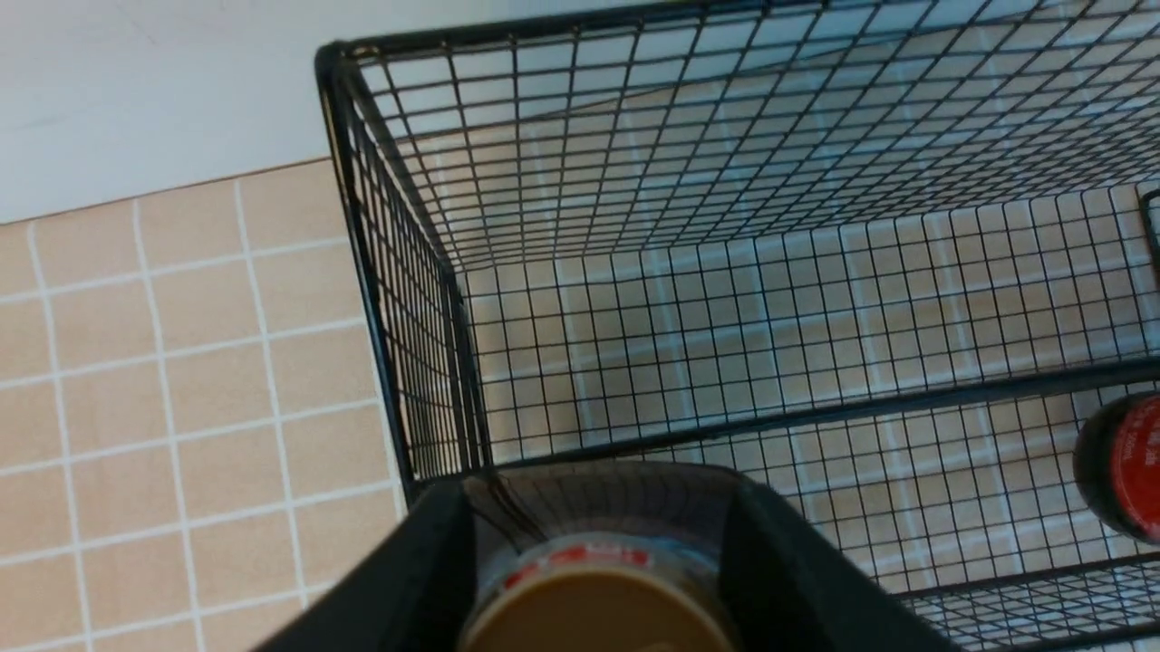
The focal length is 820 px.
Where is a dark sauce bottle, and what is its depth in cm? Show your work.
Pixel: (1124, 466)
Edges: (1116, 400), (1116, 530)
Apparent span = 530 - 400 = 130 px
Real span ~ 5.5 cm
Depth = focal length * real span / apparent span = 820 * 5.5 / 130 = 34.7 cm
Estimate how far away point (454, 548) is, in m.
0.099
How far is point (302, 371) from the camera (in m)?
0.397
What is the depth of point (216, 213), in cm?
40.5
